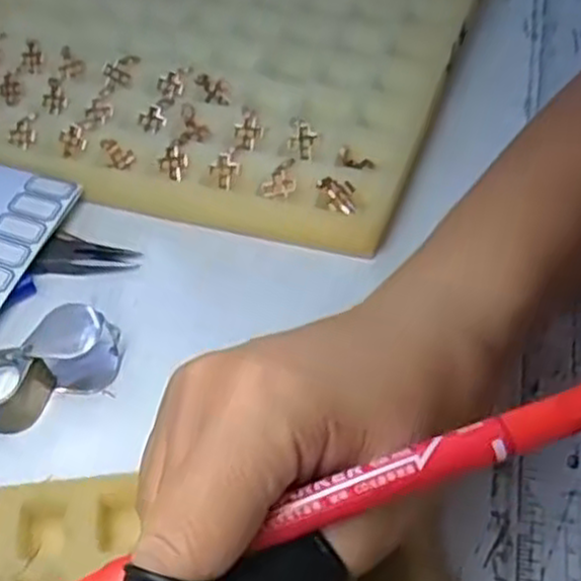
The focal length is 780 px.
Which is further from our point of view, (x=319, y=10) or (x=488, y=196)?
(x=319, y=10)

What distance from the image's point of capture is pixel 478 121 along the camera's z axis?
369 millimetres

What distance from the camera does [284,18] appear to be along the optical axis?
415 mm

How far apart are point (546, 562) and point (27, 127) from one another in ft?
0.927

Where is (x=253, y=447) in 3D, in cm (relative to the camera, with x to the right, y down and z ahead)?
(-0.7, 3.2, 15.5)

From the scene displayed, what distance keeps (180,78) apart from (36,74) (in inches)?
2.89

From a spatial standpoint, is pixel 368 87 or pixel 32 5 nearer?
pixel 368 87

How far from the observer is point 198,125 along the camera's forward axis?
0.363 m

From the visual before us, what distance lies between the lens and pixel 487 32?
411mm

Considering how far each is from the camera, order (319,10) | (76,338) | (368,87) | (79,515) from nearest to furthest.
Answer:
1. (79,515)
2. (76,338)
3. (368,87)
4. (319,10)

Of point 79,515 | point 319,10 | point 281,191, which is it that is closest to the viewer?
point 79,515

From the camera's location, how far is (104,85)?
381mm

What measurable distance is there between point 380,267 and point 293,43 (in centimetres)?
14.0

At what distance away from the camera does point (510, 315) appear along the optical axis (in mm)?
216

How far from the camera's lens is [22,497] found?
23.8 centimetres

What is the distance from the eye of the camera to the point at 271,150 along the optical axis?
0.345 meters

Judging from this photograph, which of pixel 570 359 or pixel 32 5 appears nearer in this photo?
pixel 570 359

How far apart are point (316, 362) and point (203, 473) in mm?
37

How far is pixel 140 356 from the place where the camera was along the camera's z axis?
0.295 m

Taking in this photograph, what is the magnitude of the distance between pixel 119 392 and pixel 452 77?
0.694ft

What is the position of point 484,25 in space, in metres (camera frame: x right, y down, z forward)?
(0.091, -0.125, 0.415)

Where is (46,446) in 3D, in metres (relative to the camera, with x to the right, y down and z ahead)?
(-0.090, 0.057, 0.275)

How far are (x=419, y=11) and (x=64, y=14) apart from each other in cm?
18.4
